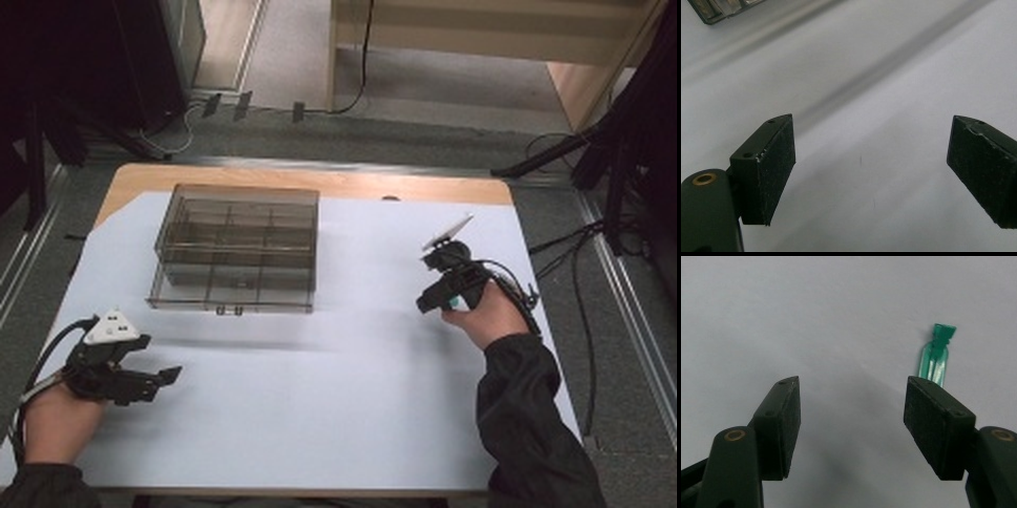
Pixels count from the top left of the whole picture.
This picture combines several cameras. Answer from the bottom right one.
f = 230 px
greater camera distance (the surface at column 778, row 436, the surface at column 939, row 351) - The surface at column 939, row 351.
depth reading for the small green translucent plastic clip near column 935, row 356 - 5.3 inches.
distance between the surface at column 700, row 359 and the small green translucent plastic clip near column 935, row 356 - 5.4 inches.
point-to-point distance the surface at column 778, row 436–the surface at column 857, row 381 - 2.9 inches.
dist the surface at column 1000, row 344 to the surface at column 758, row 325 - 5.6 inches.
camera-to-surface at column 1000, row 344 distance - 5.5 inches.
